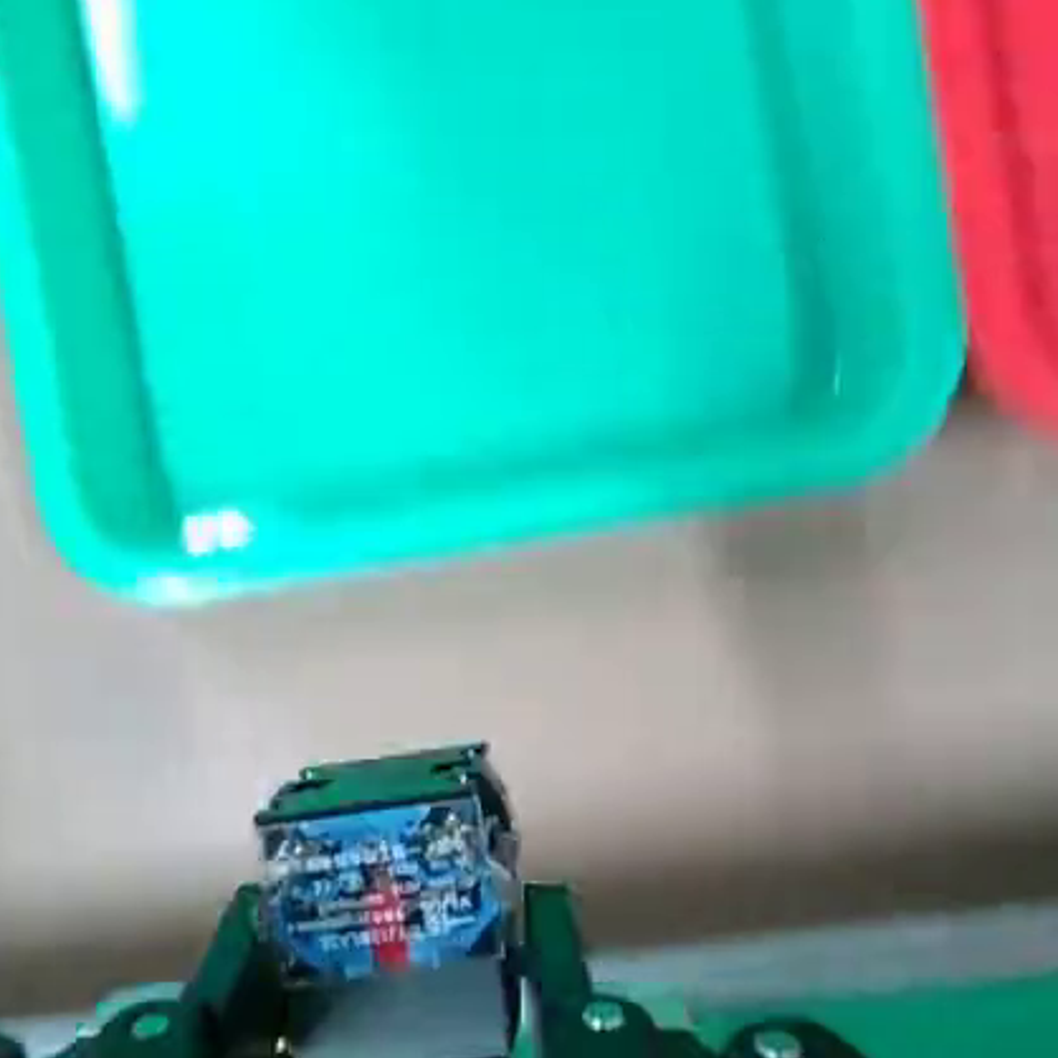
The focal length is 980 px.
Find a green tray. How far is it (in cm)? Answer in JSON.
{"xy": [391, 267], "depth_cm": 30.2}
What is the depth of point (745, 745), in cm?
29.5
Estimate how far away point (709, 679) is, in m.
0.295
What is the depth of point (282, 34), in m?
0.303
